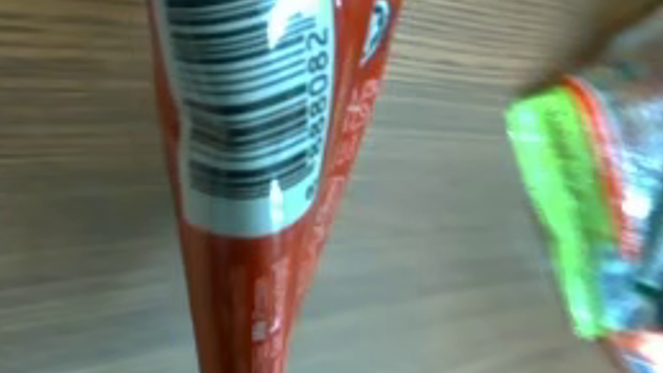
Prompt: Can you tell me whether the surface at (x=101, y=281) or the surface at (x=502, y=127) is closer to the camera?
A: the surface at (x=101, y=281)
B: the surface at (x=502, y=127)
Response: A

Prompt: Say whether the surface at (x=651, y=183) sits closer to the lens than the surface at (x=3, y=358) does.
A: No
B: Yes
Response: A

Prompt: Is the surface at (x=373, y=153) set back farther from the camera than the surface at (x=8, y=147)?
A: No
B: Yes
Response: B

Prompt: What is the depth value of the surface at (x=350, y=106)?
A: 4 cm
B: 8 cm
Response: B

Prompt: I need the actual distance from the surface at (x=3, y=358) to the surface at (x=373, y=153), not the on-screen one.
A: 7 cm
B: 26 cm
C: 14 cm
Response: C

